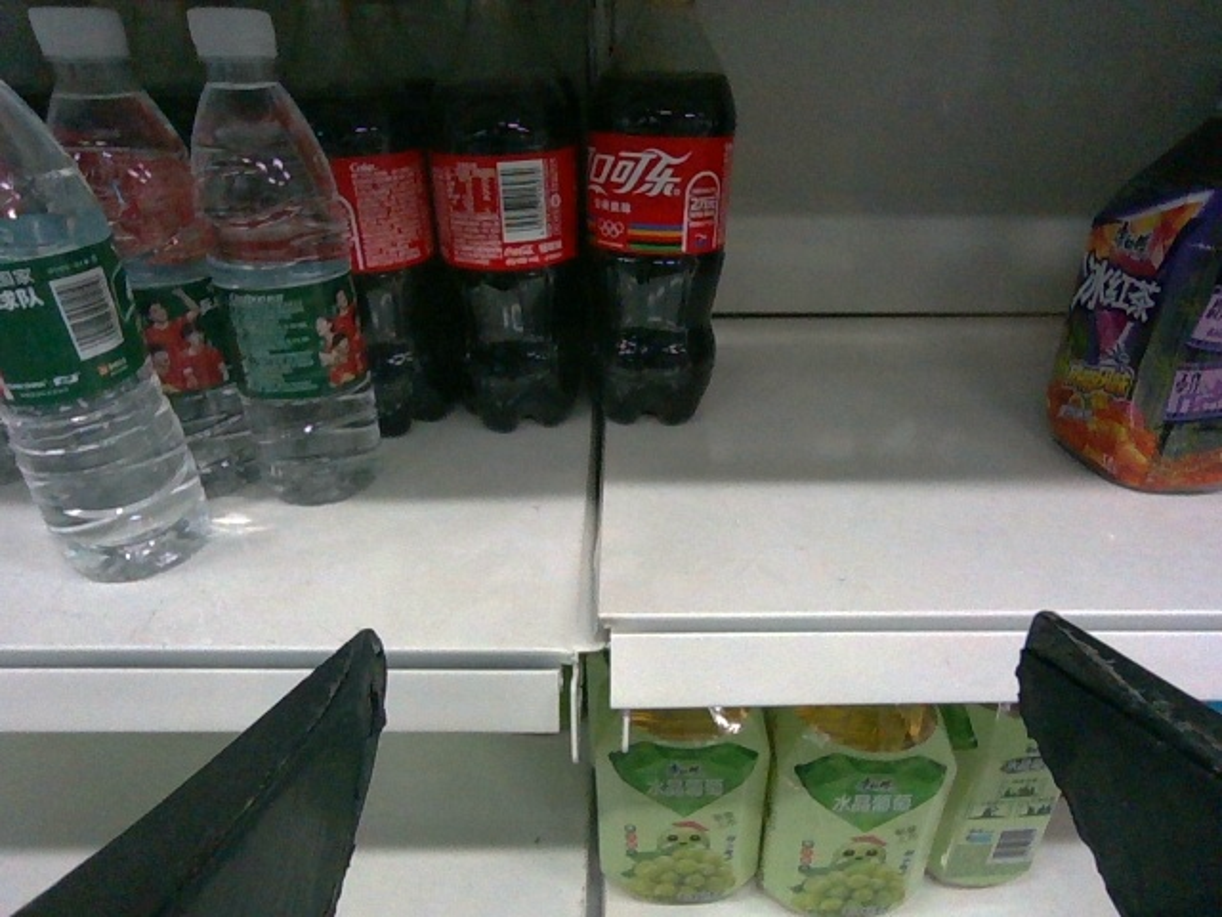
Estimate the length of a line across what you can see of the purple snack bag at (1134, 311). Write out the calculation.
Physical size ~ 15.1 cm
Opposite edges: (1134, 176), (1134, 488)
Size in pixels = 488 - 176 = 312 px
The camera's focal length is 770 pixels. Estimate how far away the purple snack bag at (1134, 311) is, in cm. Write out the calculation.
Depth = focal length * physical size / size in pixels = 770 * 15.1 / 312 = 37.3 cm
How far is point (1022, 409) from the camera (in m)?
0.467
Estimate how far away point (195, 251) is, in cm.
34.3
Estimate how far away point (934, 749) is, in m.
0.383
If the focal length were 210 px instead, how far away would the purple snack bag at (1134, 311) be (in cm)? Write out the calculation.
Depth = focal length * physical size / size in pixels = 210 * 15.1 / 312 = 10.2 cm
